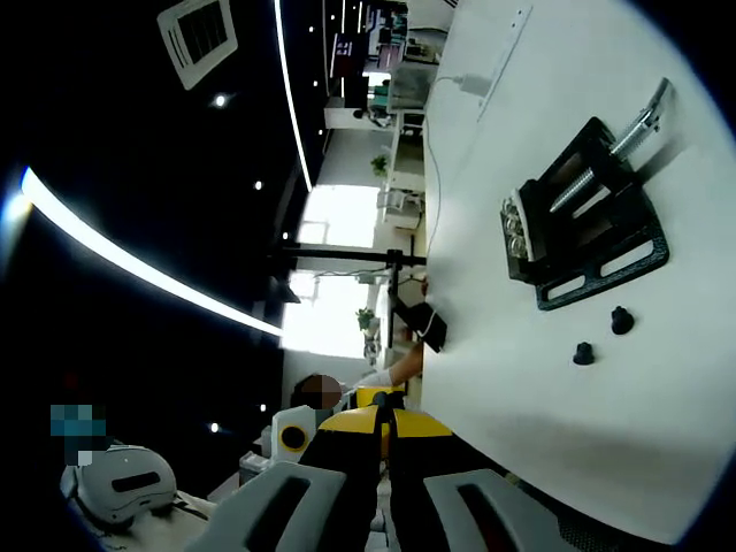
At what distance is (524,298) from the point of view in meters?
0.247

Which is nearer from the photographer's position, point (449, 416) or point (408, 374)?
point (449, 416)

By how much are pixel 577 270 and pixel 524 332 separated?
0.103 metres

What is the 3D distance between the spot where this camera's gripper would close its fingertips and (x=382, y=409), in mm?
9

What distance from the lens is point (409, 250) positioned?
185.94 inches

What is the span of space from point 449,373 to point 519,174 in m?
0.387

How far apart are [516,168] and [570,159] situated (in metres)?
0.141

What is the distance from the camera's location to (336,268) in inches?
174.76

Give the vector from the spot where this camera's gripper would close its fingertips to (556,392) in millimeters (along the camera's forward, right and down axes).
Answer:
(43, 158, 32)

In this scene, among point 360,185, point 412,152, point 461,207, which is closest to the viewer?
point 461,207

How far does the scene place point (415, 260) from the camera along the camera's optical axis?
100.3cm

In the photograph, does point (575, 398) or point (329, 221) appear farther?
point (329, 221)

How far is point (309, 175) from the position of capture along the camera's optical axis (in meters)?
4.330

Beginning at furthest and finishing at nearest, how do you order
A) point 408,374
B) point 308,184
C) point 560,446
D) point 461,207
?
1. point 308,184
2. point 408,374
3. point 461,207
4. point 560,446

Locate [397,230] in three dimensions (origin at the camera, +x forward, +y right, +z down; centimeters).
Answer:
(474.5, 32.6, -120.7)

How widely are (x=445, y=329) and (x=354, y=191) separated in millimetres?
4790

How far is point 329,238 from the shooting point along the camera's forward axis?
4640 mm

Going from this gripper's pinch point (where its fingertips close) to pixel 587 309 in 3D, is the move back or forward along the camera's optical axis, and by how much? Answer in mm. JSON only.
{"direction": "forward", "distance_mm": 23}

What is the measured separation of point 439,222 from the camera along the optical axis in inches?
25.46

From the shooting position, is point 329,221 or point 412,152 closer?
point 412,152

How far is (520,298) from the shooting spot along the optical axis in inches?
10.13

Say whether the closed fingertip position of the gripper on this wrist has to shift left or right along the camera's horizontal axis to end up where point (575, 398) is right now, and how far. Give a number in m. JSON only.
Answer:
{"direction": "right", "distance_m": 0.160}

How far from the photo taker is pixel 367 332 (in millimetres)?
3665

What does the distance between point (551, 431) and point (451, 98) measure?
786 mm

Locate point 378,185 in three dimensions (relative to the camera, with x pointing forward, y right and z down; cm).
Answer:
(471.9, -4.3, -218.6)

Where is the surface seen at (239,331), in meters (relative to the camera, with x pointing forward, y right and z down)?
(3.166, -2.107, 0.606)

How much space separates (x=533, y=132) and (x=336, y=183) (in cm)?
505.4
